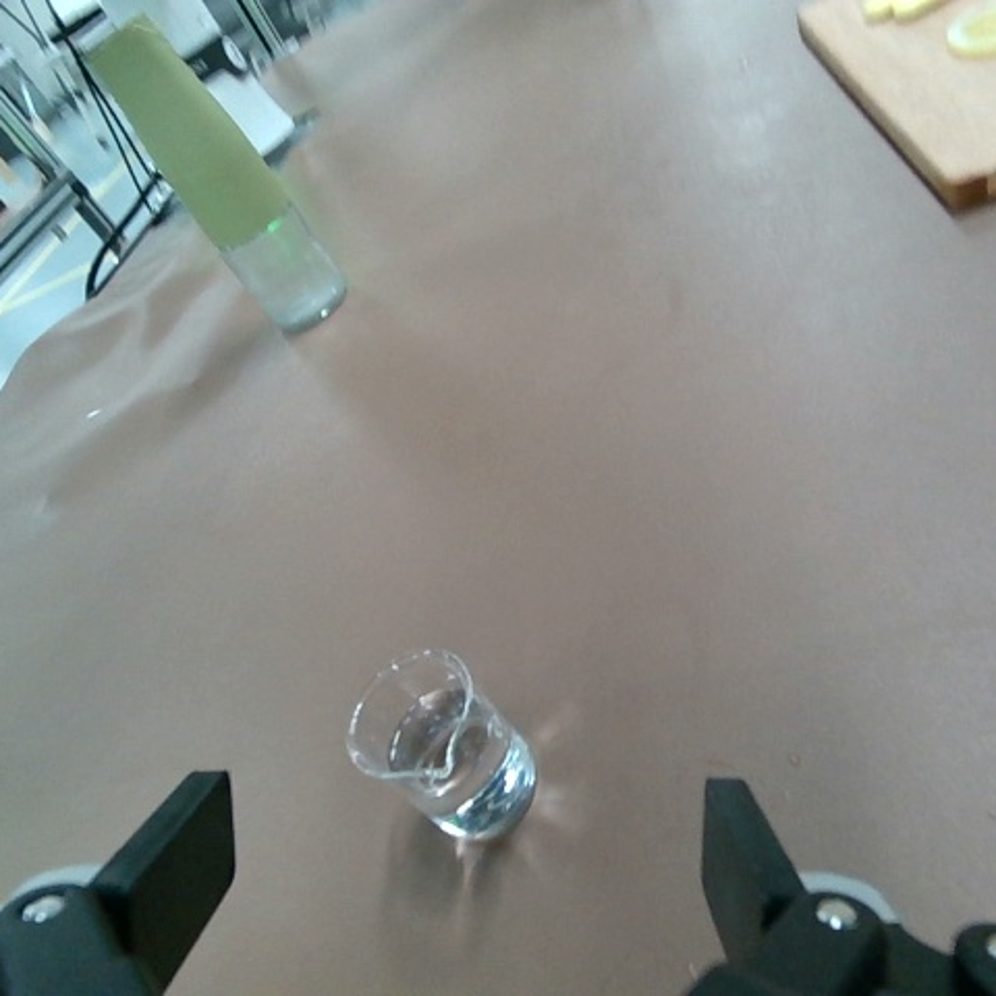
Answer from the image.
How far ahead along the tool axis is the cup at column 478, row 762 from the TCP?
That'd be 10.6 cm.
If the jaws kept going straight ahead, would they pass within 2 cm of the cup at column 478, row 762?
No
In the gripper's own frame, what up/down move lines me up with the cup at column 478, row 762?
Shift 4.2 cm down.
